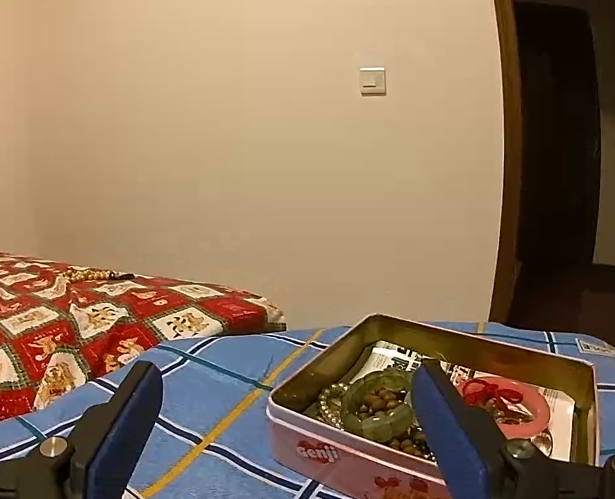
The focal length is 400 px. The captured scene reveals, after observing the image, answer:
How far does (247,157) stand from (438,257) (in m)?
0.772

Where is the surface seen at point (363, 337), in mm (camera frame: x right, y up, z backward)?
(48, -75, -329)

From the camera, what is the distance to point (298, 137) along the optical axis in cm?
135.3

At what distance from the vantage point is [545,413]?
0.224 metres

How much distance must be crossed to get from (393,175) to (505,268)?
49.7 cm

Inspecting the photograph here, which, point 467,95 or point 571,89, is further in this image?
point 571,89

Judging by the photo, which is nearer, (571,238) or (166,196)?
(166,196)

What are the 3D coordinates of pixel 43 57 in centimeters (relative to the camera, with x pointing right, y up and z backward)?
(-145.8, 110.7, -166.2)

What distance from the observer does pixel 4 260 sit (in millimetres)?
776

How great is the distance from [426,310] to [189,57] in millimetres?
1334

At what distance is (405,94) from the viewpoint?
120.7 cm

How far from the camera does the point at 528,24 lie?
2175mm

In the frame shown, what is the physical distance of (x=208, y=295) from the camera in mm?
577

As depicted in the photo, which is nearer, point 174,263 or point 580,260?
point 174,263

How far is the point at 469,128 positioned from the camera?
1.167m

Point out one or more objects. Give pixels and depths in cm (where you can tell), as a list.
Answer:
- green bangle (376, 404)
- pink open tin (349, 452): 18.7 cm
- bead string (89, 276)

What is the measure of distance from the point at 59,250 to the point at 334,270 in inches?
61.12

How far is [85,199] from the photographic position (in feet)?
5.745
